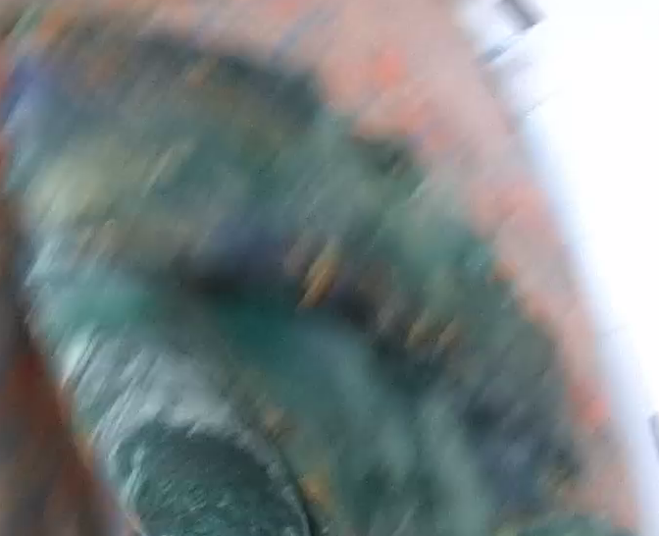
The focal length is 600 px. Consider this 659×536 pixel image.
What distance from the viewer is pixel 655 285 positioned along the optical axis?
5.296ft

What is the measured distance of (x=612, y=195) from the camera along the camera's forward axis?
189.9 cm

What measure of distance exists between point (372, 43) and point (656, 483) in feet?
4.072

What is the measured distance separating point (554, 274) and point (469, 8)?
137.1 centimetres

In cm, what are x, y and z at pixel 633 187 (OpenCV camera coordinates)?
(99.4, -31.9, 183.9)

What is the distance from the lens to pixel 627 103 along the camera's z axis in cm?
205.0

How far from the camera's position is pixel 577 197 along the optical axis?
2.018 m

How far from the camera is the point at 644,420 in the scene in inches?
57.06

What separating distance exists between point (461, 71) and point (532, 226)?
1.387 ft

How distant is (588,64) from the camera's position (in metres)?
1.982

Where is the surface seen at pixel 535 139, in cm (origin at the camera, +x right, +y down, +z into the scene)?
(79.5, -52.8, 225.6)

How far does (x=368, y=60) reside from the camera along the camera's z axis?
0.793 metres

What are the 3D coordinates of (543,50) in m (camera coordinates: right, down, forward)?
(0.758, -0.807, 1.993)

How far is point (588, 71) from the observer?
6.567 ft

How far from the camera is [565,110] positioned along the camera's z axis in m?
2.136
